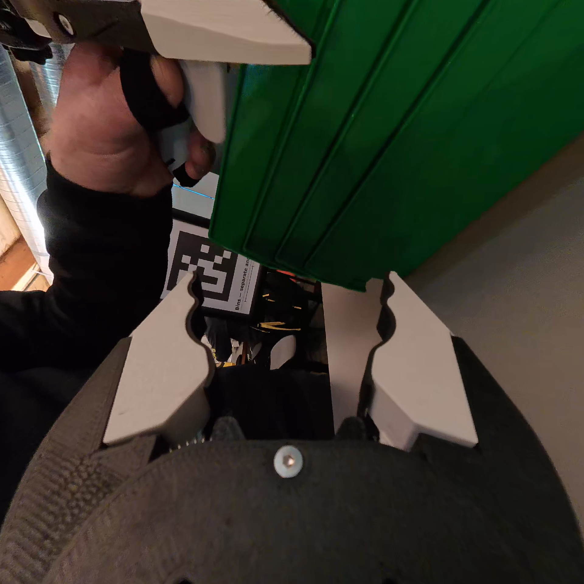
How far is the surface at (x=87, y=153) from where the picture was taken?
[a] 54.4 inches
[b] 26.2 inches
[c] 12.6 inches
[d] 6.1 inches
[d] 6.1 inches
what is distance between the surface at (x=290, y=232) and the surface at (x=73, y=134)
[a] 8.0 inches
[b] 5.6 inches
[c] 11.3 inches
[b] 5.6 inches
From the camera, how far is the surface at (x=10, y=171)?
[a] 185.1 inches
[b] 126.1 inches
[c] 58.6 inches
[d] 85.9 inches
[d] 85.9 inches
Which is closer: the surface at (x=73, y=134), the surface at (x=418, y=43)?
[a] the surface at (x=73, y=134)
[b] the surface at (x=418, y=43)
[b] the surface at (x=418, y=43)
Is the surface at (x=165, y=125) nearer to the camera than the surface at (x=290, y=232), or the other way round?
[a] the surface at (x=290, y=232)
[b] the surface at (x=165, y=125)
[b] the surface at (x=165, y=125)
